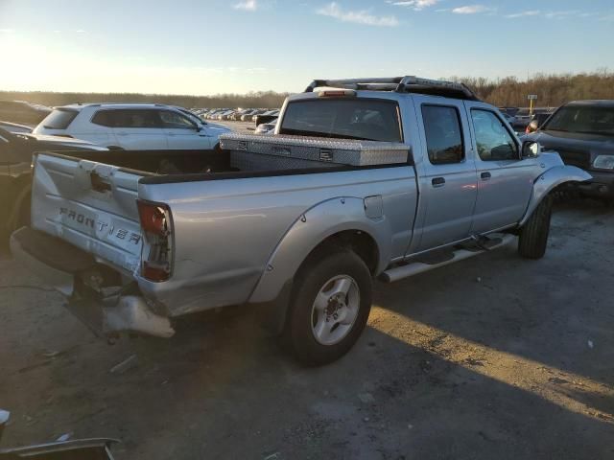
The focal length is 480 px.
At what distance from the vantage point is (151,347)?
12.1ft

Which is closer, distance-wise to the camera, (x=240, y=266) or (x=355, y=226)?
(x=240, y=266)

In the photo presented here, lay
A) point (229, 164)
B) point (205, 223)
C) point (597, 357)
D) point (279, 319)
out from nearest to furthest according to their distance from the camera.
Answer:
1. point (205, 223)
2. point (279, 319)
3. point (597, 357)
4. point (229, 164)

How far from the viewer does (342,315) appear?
3502 millimetres

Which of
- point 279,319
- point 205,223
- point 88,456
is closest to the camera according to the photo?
point 88,456

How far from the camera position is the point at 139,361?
347 cm

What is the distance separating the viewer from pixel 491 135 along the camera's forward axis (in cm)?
495

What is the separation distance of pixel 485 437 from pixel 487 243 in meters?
2.58

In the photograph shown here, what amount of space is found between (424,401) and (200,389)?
4.78 ft

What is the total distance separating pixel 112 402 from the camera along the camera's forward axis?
299cm

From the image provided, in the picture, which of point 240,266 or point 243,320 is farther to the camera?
point 243,320

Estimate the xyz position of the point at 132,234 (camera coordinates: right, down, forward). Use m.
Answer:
(-1.01, 0.03, 2.79)

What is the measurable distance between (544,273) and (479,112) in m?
2.07

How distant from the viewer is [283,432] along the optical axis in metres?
2.76

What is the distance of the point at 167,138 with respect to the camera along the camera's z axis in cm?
1060

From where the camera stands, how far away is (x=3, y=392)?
3.07 m

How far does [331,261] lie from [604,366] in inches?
86.7

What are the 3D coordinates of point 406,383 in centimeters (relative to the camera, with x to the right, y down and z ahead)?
(68, 105, 328)

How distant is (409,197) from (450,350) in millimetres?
1235

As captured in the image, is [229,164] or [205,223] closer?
[205,223]

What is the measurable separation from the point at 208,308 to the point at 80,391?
1139 mm

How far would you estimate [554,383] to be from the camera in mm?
3309

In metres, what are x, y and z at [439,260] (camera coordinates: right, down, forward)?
(1.19, 0.27, 4.32)
